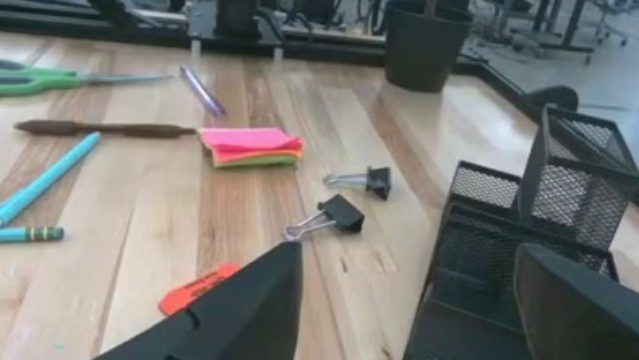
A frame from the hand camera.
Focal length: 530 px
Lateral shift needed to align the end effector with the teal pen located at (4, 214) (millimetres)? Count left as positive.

+234

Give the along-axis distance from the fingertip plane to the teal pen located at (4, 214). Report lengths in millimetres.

200

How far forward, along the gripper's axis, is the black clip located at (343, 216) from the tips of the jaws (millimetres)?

251

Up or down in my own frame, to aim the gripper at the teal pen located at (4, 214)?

down

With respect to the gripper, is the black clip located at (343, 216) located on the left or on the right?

left

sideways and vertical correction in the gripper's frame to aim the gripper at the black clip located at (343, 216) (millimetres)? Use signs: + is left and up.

[+24, -109]

